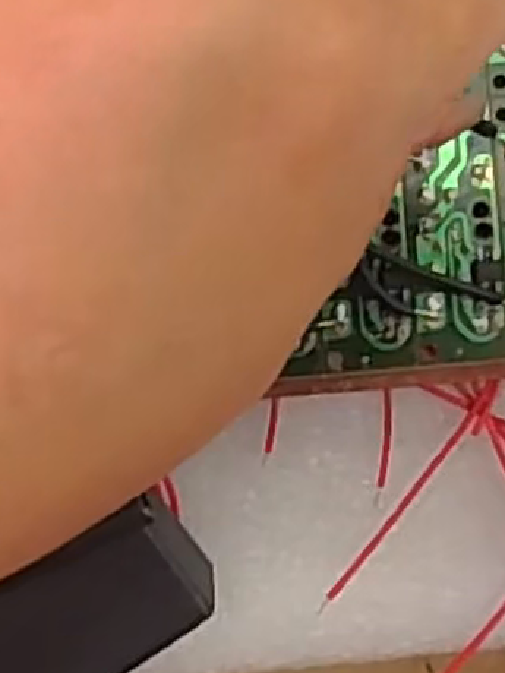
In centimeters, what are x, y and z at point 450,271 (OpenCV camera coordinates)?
(3.3, -1.1, 17.7)

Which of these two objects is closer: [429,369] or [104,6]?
[104,6]

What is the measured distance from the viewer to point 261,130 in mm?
97

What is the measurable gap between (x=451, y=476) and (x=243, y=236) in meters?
0.103

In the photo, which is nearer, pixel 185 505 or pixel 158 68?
pixel 158 68

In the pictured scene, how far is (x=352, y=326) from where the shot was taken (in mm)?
178

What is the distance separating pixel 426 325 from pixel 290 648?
0.204 feet

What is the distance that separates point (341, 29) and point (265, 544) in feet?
0.377

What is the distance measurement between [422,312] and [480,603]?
5.5cm

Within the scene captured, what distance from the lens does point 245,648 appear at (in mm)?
195

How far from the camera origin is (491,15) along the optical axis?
119 millimetres

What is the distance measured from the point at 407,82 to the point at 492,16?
0.066 feet

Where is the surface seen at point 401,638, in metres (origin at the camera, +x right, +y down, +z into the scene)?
(0.027, 0.053, 0.196)

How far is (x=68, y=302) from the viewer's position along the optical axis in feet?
0.310

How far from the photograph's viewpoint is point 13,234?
0.093 metres

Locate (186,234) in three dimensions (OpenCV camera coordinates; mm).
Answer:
(-6, -9, 97)

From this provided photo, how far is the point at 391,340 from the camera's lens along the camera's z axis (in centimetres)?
17.8

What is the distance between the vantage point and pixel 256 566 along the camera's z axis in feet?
0.635

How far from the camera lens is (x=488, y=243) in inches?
6.97

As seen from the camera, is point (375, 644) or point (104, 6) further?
point (375, 644)
